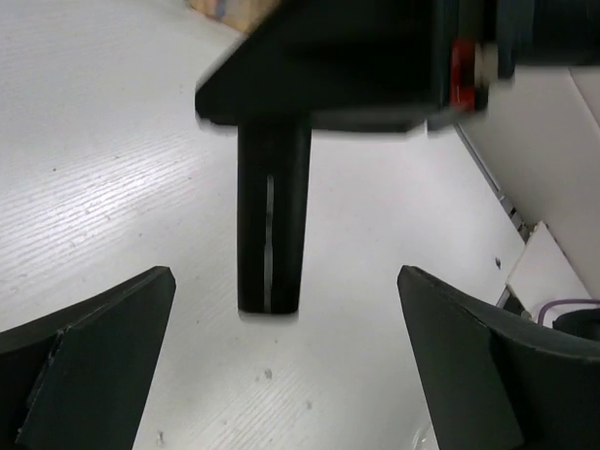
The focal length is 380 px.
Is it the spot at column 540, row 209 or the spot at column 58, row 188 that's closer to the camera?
the spot at column 58, row 188

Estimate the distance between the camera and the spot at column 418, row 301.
12.8 centimeters

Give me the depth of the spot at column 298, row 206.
14.2 centimeters

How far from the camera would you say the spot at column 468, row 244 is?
51.4 centimeters

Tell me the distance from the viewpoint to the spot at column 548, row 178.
60.1 centimeters

